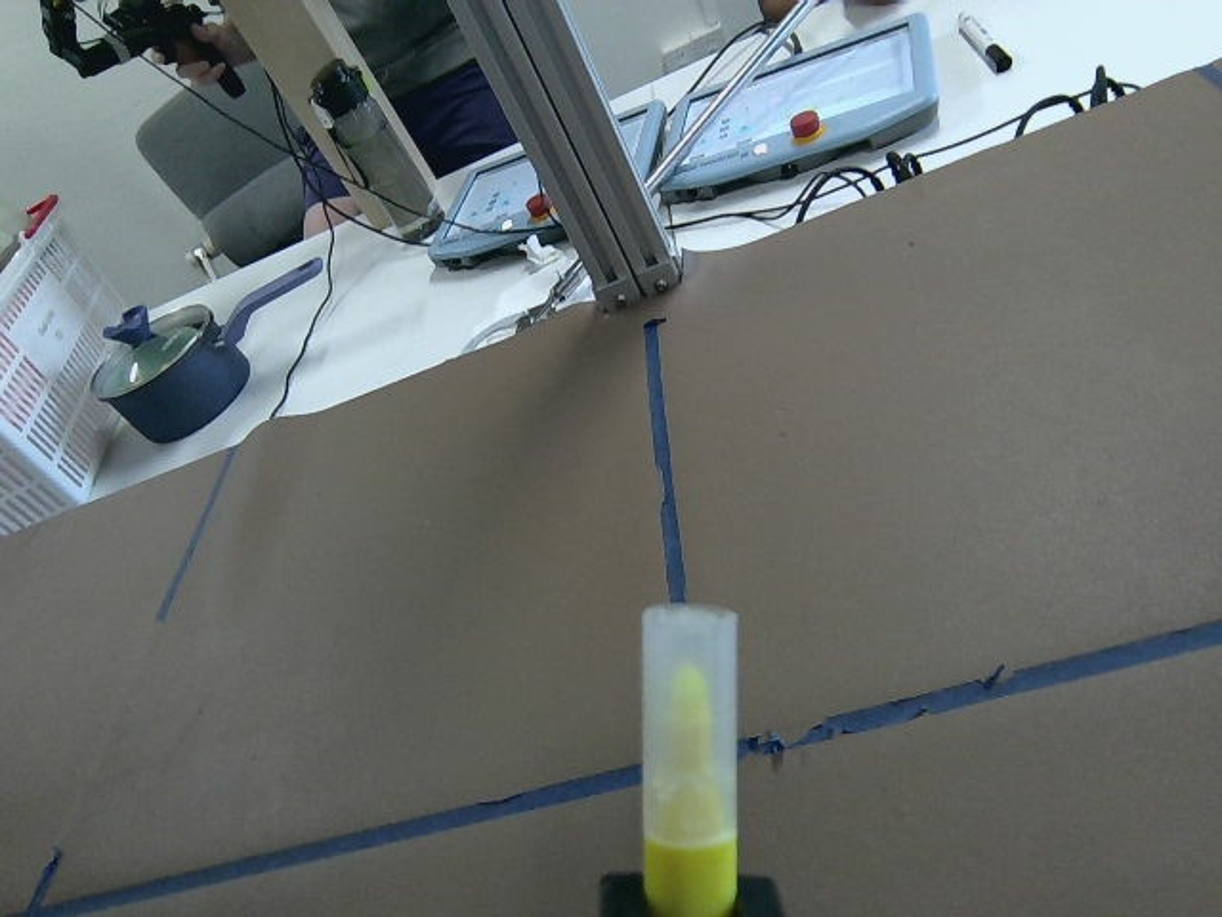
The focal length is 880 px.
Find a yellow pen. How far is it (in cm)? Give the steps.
Pixel: (690, 660)
Edges: (644, 761), (736, 761)
Apparent size = 736 − 644 = 92 px
Actual size ≈ 1.3 cm
Distance = focal length × actual size ÷ apparent size = 880 × 1.3 ÷ 92 = 12.4 cm
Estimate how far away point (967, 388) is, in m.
0.482
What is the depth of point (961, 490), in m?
0.438
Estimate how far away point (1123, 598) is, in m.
0.366
